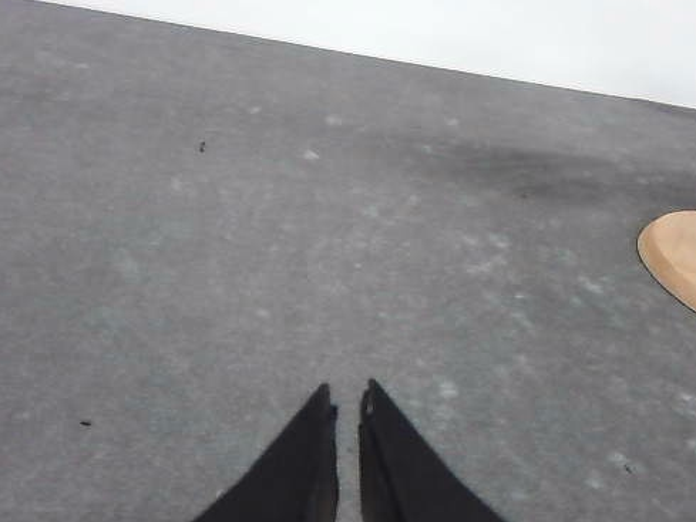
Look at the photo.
(1) Distance of point (229, 387) from camera < 20 cm?
A. Yes
B. No
Solution: B.
(2) Distance of point (114, 262) from camera < 10 cm?
A. No
B. Yes
Solution: A.
(3) Distance of point (540, 464) from camera < 50 cm?
A. Yes
B. No
Solution: A.
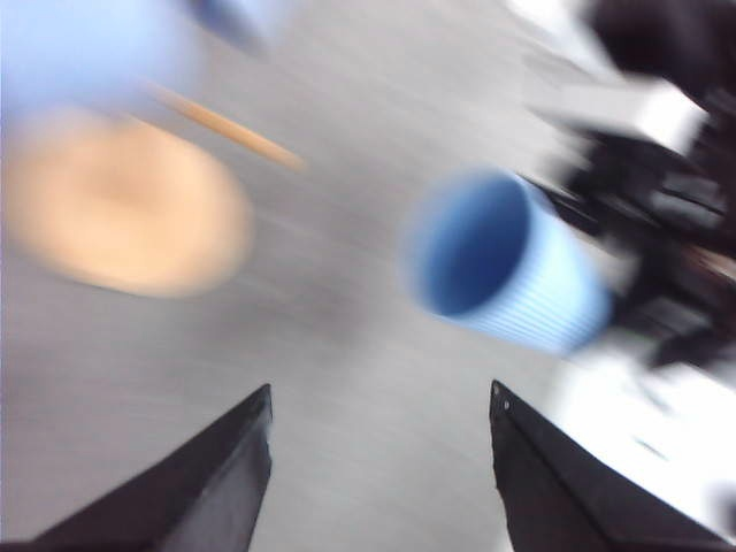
(4) Distance of point (139, 435) from camera < 20 cm?
A. Yes
B. No
Solution: B.
(5) Distance of point (156, 294) from camera < 90 cm?
A. No
B. Yes
Solution: B.
(6) Distance of point (398, 340) from camera < 110 cm?
A. Yes
B. No
Solution: A.
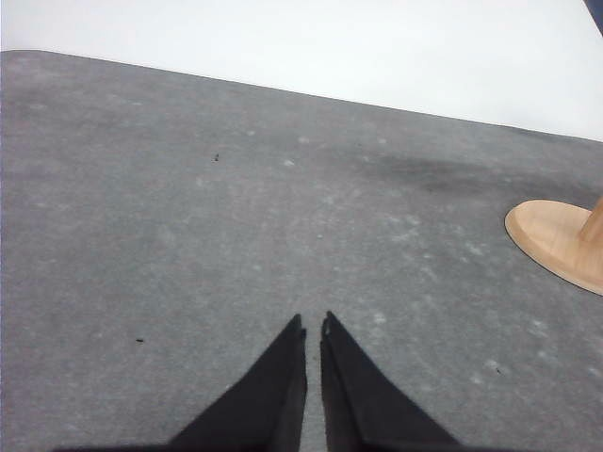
(7) Distance of point (86, 379) from camera < 10 cm?
A. No
B. Yes
Solution: A.
(8) Distance of point (168, 45) from camera < 200 cm?
A. No
B. Yes
Solution: B.
(9) Distance of point (300, 304) from camera < 20 cm?
A. Yes
B. No
Solution: B.
